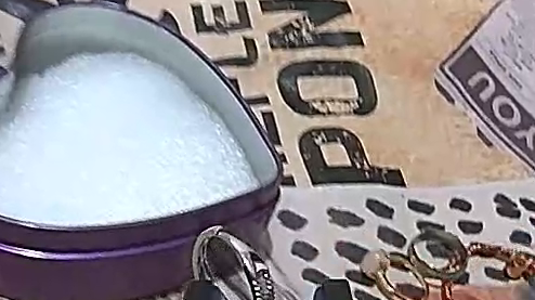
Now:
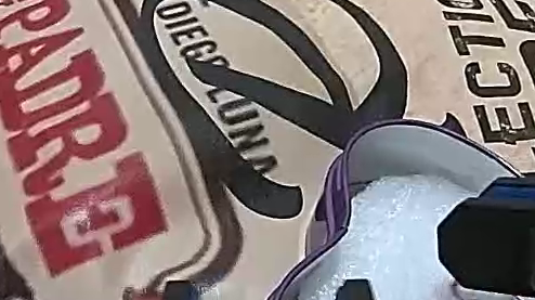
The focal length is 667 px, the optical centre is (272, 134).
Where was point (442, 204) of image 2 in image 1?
[119, 67]
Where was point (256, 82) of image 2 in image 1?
out of view
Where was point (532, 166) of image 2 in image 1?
[238, 51]
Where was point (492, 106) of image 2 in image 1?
[209, 4]
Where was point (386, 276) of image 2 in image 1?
[54, 118]
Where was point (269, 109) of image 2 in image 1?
[1, 10]
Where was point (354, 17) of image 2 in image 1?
out of view
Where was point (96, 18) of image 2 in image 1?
out of view
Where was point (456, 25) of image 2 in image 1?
out of view
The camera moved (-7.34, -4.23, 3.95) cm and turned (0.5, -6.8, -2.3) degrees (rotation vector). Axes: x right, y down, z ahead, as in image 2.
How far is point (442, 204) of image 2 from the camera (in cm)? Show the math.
In image 1: (119, 67)
Lens distortion: small
Without the rotation = (119, 67) rotated by (-0.5, 6.8, 2.3) degrees = (203, 70)
Shift in x = 203 - 442 = -239 px
Pixels from centre = 203 - 272 = -69 px
Depth = (focal length · move right - pixels from centre · move ahead) / shift = (667 · (-7.34) - (-69) · 3.95) / (-239) = (-4895.78 - (-272.55)) / (-239) = -4623.23 / (-239) = 19.3 cm
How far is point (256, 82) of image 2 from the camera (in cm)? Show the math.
In image 1: out of view, so can't triangulate
Depth ≈ 22.0 cm
